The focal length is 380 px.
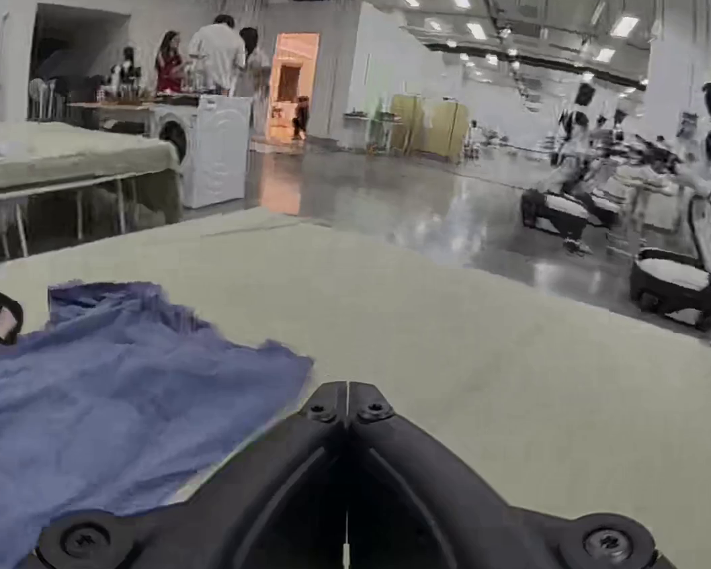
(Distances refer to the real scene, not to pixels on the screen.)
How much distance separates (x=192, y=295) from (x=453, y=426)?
522 millimetres

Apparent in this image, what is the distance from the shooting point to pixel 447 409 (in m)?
0.52

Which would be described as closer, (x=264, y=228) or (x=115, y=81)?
(x=264, y=228)

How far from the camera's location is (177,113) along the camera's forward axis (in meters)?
2.36

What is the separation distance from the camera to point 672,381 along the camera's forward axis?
0.61 metres

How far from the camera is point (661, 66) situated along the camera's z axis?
3.69 m

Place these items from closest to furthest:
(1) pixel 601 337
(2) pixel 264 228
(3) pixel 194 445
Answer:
(3) pixel 194 445 < (1) pixel 601 337 < (2) pixel 264 228

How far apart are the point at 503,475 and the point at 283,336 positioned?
399mm

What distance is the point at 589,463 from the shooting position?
431 millimetres

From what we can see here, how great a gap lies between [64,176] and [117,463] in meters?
1.54

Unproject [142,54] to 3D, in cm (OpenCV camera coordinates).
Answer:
(-397.2, -407.7, 538.3)

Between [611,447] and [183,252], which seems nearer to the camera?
[611,447]

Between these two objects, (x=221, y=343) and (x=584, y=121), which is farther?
(x=584, y=121)

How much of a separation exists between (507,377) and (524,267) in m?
2.28

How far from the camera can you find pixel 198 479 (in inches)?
14.05

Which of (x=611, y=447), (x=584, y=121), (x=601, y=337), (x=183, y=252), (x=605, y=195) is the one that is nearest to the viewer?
(x=611, y=447)

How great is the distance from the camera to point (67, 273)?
26.32 inches

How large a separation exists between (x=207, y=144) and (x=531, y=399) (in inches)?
102.52

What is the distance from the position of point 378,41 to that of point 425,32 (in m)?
1.19

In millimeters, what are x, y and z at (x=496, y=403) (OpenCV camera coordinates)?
(213, 186, 543)

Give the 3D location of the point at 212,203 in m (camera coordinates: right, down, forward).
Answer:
(-1.104, -0.605, 2.754)

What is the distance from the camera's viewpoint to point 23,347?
1.390 feet

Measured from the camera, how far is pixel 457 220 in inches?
142.82
